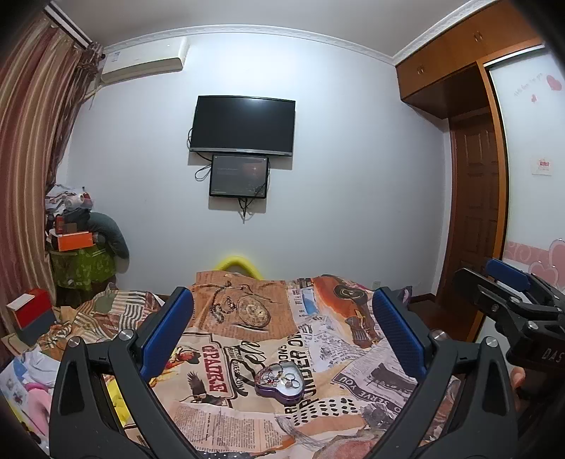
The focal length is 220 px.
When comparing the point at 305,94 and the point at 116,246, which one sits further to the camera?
the point at 305,94

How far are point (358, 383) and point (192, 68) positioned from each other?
6.862 feet

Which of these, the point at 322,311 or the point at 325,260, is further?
the point at 325,260

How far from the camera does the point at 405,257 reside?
6.006 feet

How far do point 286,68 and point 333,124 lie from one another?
24.38 inches

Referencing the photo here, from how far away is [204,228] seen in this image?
4.926ft

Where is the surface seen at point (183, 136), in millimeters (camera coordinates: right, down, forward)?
(-740, -678, 1388)

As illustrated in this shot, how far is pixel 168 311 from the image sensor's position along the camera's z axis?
0.093 meters

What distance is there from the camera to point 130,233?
139.4cm

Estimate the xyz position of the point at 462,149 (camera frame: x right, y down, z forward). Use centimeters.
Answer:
(181.4, -78.9, 152.5)

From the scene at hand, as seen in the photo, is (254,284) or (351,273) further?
(351,273)

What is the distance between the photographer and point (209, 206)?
1489 millimetres

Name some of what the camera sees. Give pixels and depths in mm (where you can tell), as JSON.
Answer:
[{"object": "printed bedspread", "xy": [247, 318], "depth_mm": 680}, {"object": "green bin", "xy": [83, 270]}, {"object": "wooden door", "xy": [473, 212]}, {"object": "red box", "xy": [30, 311]}, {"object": "purple heart-shaped tin", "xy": [280, 383], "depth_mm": 352}, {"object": "yellow curved bar", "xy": [240, 263], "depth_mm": 1544}]

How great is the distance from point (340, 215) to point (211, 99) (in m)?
1.325

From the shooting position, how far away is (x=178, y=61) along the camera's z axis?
119.3 centimetres

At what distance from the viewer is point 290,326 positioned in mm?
706

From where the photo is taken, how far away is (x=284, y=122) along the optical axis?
4.695ft

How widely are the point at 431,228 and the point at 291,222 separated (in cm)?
147.2
